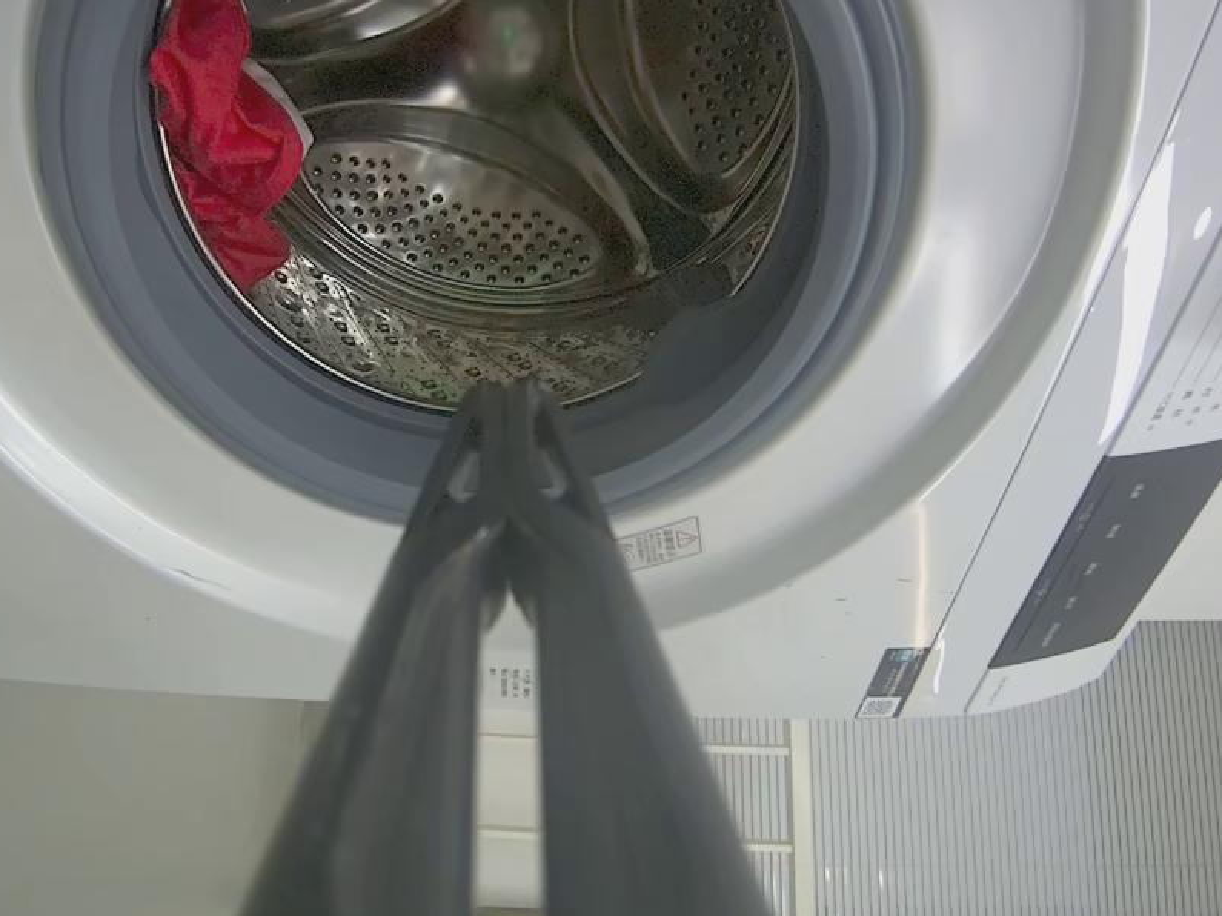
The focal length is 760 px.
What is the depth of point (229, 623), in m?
0.42
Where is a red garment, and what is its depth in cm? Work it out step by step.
Location: (228, 123)
Opposite edges: (165, 131), (268, 93)
Size in the image = √((268 − 165)² + (131 − 93)²) = 110 px
Real size ≈ 5.6 cm
Depth = focal length × real size / size in the image = 760 × 5.6 / 110 = 38.7 cm
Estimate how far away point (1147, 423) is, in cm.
33.4
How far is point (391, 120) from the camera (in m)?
0.68
